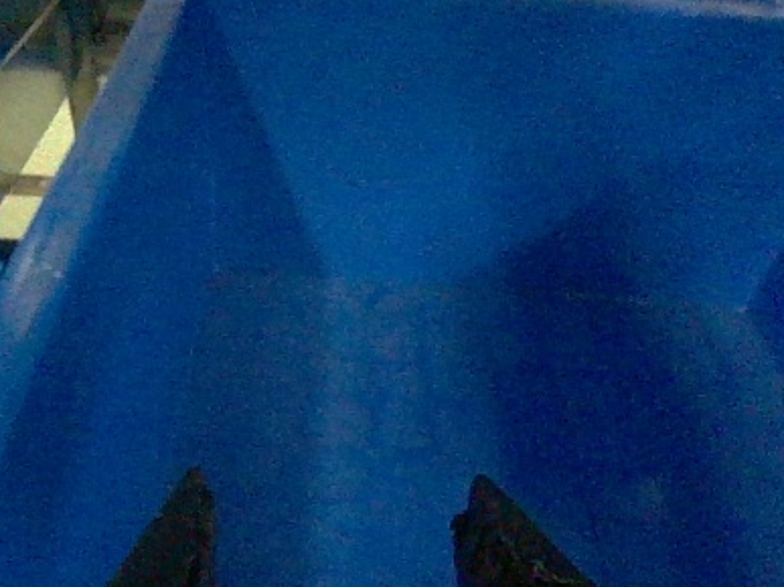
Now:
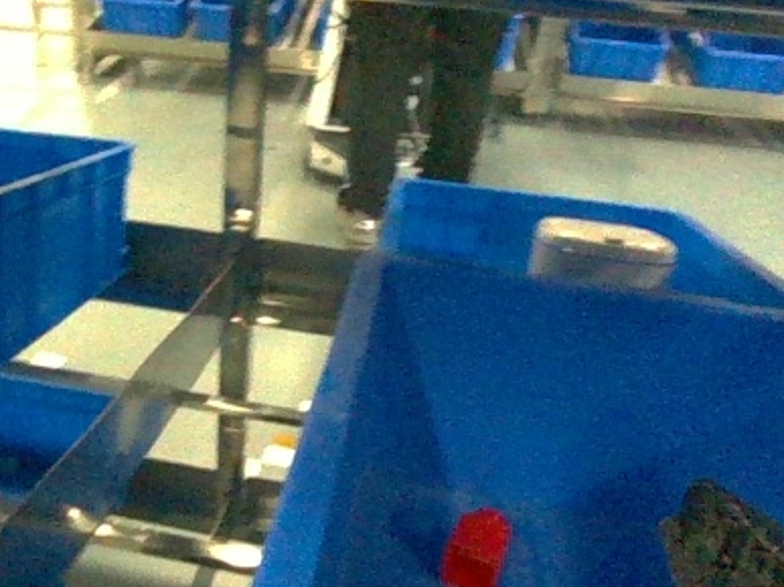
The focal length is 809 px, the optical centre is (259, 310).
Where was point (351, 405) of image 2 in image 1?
[82, 241]
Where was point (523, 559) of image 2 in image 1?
[411, 357]
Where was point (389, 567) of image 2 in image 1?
[244, 392]
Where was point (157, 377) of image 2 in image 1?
out of view
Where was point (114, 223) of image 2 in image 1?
out of view
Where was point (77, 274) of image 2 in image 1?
out of view
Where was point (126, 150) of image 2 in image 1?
out of view
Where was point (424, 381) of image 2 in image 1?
[274, 144]
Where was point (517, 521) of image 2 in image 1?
[405, 306]
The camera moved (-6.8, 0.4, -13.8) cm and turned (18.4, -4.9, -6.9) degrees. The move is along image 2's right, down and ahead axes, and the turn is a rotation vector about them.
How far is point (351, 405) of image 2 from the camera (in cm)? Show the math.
In image 1: (82, 241)
Lens distortion: small
With the camera's turn undone = (82, 241) rotated by (-18.4, 4.9, 6.9) degrees = (145, 486)
Shift in x = 145 - 351 = -206 px
Pixels from centre = 145 - 259 = -114 px
Depth = (focal length * move right - pixels from centre * move ahead) / shift = (809 * (-6.8) - (-114) * (-13.8)) / (-206) = (-5501.2 - 1573.2) / (-206) = -7074.4 / (-206) = 34.3 cm
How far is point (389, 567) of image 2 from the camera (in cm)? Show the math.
In image 1: (244, 392)
Lens distortion: small
With the camera's turn undone = (244, 392) rotated by (-18.4, 4.9, 6.9) degrees = (288, 675)
Shift in y = 675 - 567 = 108 px
Pixels from centre = 675 - 310 = 365 px
Depth = (focal length * move down - pixels from centre * move ahead) / shift = (809 * 0.4 - 365 * (-13.8)) / 108 = (323.6 - (-5037)) / 108 = 5360.6 / 108 = 49.6 cm
